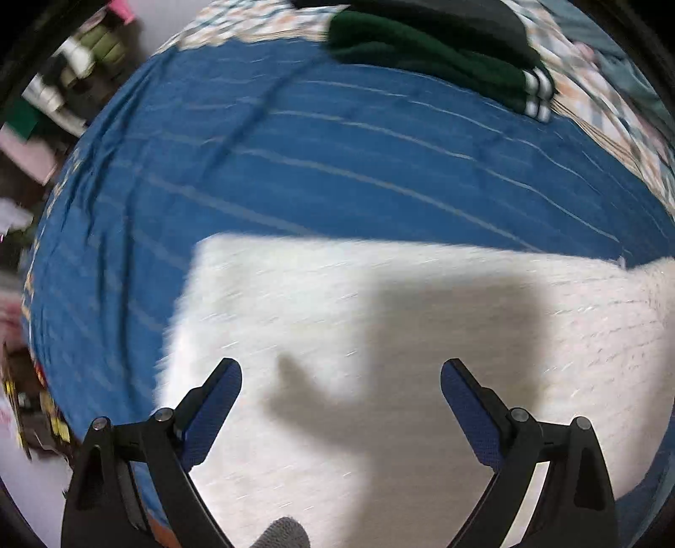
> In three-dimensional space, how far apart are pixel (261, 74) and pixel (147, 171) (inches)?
approximately 8.2 inches
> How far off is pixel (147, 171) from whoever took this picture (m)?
approximately 0.241 meters
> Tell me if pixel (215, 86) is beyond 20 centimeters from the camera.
yes
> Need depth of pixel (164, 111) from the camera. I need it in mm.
approximately 268 millimeters
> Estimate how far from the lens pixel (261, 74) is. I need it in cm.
approximately 25.8 centimeters
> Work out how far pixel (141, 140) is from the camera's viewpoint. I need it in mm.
approximately 258 millimeters
